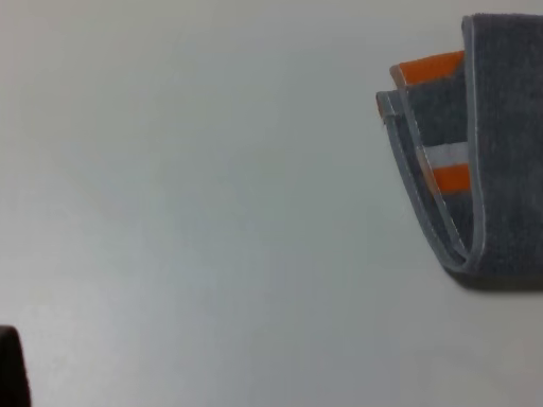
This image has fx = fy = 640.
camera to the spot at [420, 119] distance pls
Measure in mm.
About 372 mm.
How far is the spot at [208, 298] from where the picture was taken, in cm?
Somewhere near 34.5 cm.
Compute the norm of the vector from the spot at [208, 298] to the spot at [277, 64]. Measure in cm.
16.1 cm
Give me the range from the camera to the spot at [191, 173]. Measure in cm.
Maybe 37.8 cm.
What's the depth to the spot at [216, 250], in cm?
Roughly 35.8 cm from the viewpoint.
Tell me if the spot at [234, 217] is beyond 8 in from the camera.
yes
